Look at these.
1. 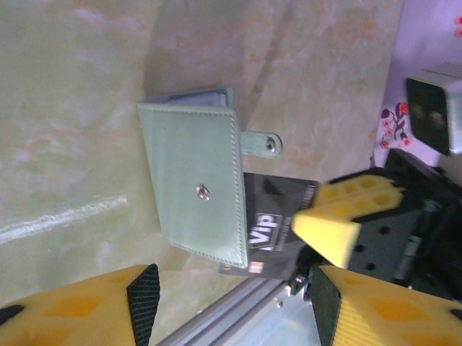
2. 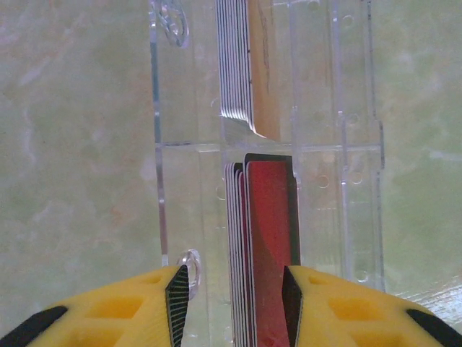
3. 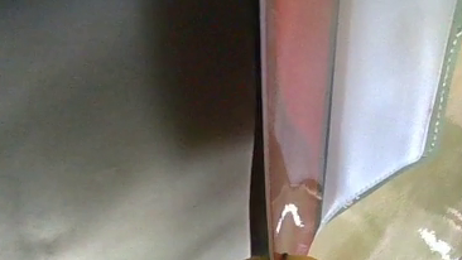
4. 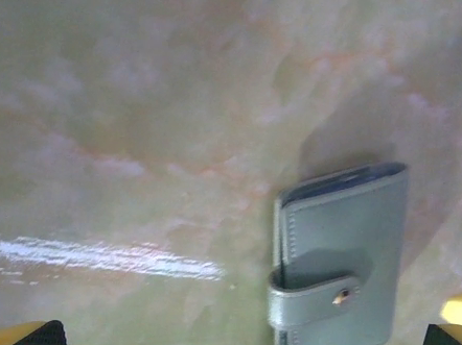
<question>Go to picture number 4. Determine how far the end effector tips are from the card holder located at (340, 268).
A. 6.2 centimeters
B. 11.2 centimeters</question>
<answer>B.</answer>
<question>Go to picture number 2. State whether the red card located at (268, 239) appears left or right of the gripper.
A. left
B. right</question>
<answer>B.</answer>
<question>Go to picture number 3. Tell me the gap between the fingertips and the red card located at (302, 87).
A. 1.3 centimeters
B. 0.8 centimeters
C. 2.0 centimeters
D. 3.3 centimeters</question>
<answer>D.</answer>
